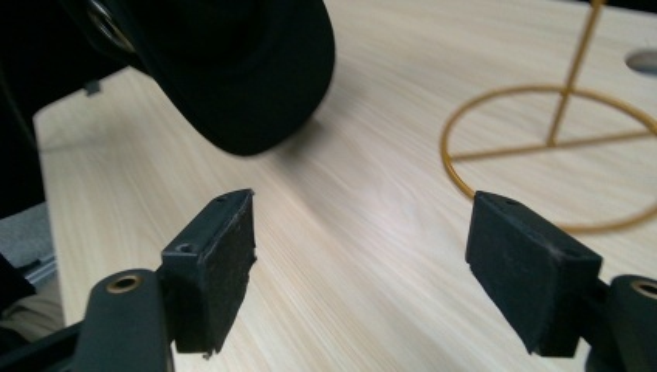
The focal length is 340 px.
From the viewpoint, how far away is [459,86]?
1.100 ft

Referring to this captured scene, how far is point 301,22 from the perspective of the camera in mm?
271

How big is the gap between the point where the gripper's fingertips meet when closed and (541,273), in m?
0.057

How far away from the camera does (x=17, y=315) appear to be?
375mm

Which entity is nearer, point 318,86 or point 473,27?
point 318,86

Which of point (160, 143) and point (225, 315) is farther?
point (160, 143)

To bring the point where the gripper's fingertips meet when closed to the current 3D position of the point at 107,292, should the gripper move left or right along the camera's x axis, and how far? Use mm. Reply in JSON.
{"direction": "left", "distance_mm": 49}

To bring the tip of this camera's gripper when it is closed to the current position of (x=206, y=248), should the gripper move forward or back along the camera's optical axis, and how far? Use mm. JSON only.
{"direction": "back", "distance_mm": 43}

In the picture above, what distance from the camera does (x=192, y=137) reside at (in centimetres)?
37.0

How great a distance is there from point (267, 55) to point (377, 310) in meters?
0.197

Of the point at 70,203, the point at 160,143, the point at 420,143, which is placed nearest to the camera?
the point at 420,143

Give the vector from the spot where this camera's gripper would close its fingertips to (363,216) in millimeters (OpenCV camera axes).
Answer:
(18, 17, 144)

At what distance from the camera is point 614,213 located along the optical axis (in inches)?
8.55

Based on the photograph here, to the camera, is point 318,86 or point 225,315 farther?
point 318,86

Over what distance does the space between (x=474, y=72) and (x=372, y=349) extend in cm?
28.9

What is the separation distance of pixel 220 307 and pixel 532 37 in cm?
42.7

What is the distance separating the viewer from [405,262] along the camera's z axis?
0.224 metres

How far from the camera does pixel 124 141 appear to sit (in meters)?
0.390

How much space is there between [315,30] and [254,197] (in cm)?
15.0

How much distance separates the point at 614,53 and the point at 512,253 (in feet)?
1.194

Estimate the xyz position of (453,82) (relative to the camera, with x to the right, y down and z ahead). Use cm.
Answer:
(12.7, -10.4, 34.1)

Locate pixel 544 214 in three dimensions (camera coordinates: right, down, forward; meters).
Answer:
(0.147, 0.020, 0.227)

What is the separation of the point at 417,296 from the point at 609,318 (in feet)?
0.506

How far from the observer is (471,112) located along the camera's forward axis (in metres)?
0.306

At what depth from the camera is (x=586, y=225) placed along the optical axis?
21.4 cm

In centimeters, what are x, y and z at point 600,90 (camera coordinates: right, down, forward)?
(23.9, -8.3, 29.3)

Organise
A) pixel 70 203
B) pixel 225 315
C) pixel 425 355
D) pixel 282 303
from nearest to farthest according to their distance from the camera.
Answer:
pixel 225 315 → pixel 425 355 → pixel 282 303 → pixel 70 203
